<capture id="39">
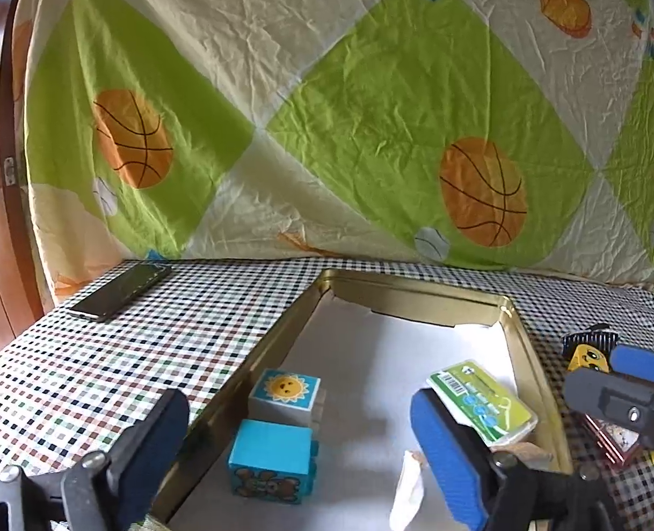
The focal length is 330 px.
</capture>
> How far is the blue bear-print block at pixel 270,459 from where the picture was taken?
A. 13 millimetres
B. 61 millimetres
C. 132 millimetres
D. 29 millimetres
C
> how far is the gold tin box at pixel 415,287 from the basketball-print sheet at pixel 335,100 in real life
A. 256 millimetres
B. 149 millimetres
A
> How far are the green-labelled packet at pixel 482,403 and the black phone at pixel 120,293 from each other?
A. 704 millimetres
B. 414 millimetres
B
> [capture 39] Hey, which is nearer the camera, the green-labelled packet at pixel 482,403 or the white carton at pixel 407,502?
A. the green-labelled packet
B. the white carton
B
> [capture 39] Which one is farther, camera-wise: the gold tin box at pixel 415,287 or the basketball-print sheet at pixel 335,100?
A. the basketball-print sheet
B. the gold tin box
A
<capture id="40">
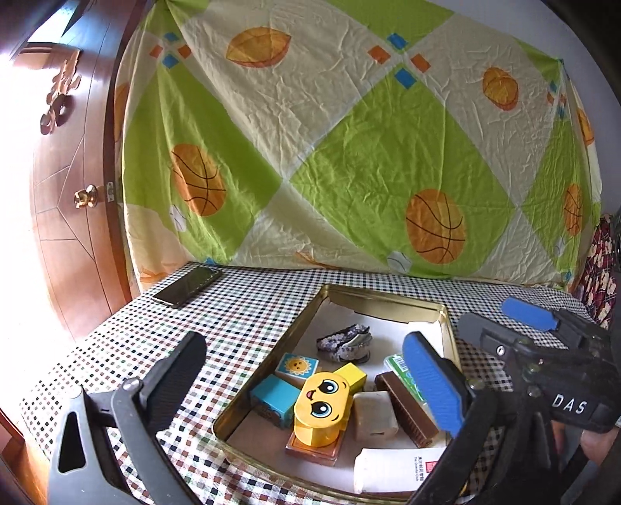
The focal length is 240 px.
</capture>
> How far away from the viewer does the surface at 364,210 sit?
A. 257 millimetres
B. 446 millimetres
B
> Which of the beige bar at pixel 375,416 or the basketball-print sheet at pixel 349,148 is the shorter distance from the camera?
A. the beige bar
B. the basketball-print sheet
A
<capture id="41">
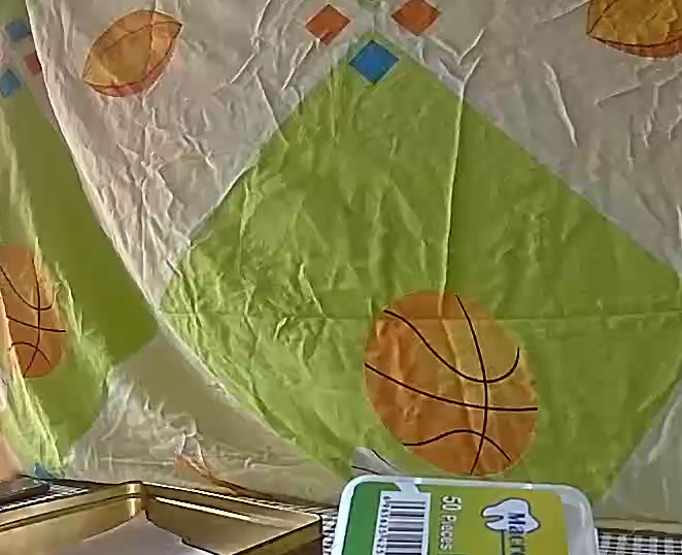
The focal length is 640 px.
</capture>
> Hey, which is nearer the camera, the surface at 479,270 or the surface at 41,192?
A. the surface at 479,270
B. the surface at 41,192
A
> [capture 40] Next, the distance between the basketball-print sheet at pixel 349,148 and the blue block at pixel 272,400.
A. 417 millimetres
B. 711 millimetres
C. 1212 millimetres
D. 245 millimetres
A
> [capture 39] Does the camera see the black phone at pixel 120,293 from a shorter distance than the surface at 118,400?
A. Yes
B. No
B
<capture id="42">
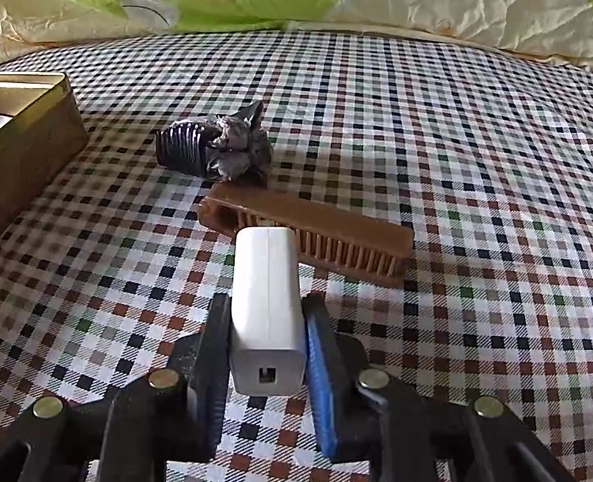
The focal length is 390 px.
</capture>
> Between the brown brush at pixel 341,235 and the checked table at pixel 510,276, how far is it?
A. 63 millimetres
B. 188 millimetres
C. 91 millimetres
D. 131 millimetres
C
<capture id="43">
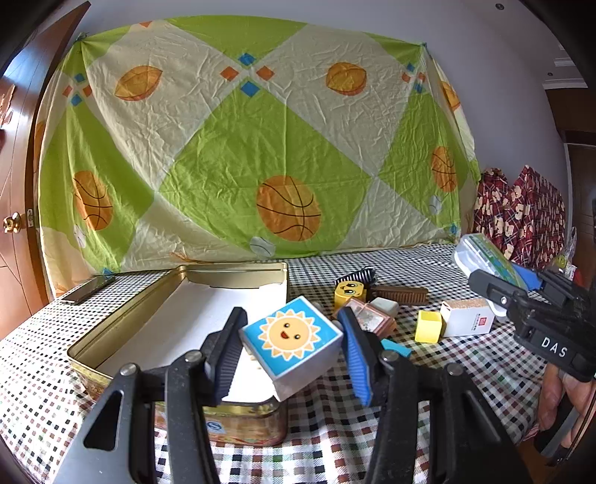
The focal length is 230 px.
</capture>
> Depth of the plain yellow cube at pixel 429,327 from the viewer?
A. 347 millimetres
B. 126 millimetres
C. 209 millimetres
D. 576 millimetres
C
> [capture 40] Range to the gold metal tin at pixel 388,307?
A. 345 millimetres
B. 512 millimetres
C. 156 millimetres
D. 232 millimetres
A
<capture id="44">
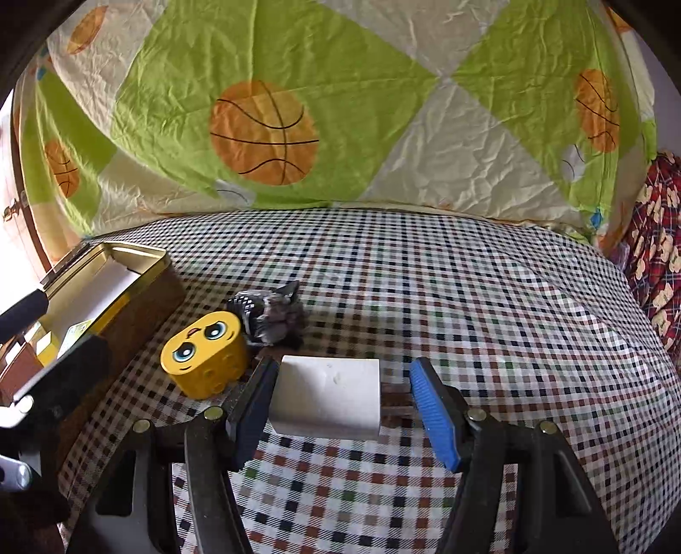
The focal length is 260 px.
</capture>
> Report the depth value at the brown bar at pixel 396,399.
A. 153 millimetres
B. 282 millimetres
A
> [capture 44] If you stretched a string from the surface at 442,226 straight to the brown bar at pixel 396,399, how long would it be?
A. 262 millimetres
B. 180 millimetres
A
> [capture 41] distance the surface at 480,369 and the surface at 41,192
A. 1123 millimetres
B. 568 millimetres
B
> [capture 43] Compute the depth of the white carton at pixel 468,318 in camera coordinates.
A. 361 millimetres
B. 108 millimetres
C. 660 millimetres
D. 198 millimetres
D
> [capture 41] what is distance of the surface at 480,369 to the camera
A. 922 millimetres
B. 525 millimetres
B
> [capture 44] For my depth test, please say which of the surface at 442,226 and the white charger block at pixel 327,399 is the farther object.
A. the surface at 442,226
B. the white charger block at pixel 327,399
A
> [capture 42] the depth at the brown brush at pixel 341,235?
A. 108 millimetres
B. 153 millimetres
B
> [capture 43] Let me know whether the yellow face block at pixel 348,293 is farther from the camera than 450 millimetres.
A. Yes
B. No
B
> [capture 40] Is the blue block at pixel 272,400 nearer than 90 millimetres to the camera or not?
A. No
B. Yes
A
